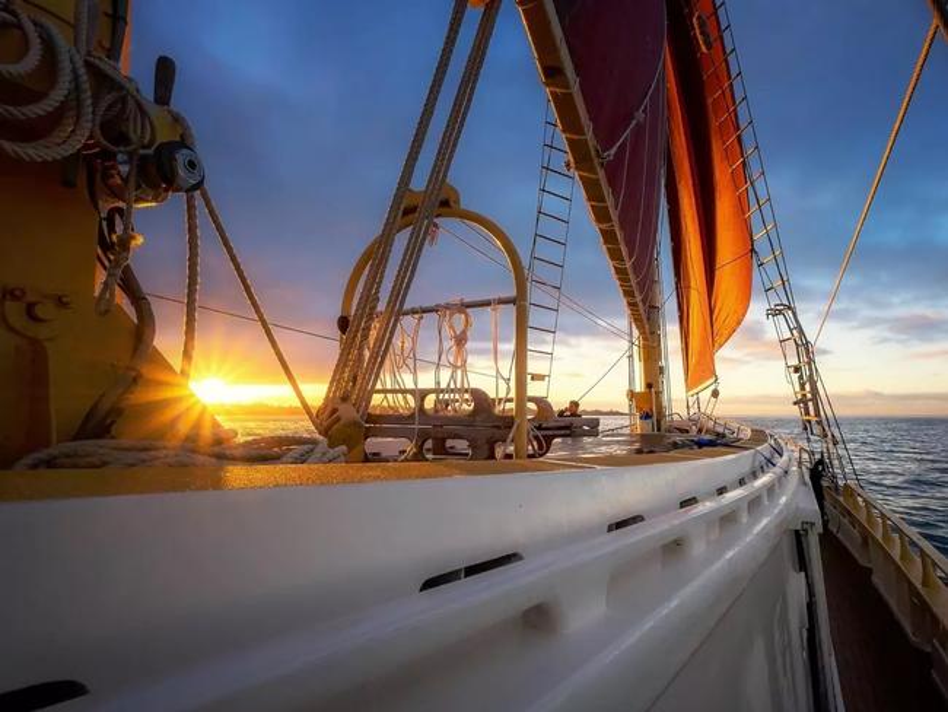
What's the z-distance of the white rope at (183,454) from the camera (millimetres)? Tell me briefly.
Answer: The white rope at (183,454) sits 1413 millimetres from the camera.
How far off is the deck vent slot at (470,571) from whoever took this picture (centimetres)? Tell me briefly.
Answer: The deck vent slot at (470,571) lies at roughly 137.2 centimetres from the camera.
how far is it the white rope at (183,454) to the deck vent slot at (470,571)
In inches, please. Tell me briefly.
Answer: Straight-line distance, the white rope at (183,454) to the deck vent slot at (470,571): 28.8 inches.
